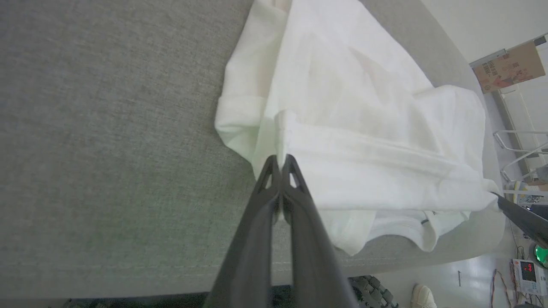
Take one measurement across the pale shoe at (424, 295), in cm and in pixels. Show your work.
True size ≈ 9.8 cm
Edges: (411, 295), (433, 295)
Apparent size = 433 - 411 = 22 px
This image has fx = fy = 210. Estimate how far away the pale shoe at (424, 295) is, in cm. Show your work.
Distance from the camera = focal length × true size / apparent size = 210 × 9.8 / 22 = 93.5 cm
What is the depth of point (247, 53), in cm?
15.6
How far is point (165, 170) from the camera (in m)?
0.12
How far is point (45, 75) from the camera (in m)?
0.10
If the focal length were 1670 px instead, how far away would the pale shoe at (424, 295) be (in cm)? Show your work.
Distance from the camera = focal length × true size / apparent size = 1670 × 9.8 / 22 = 743.9 cm
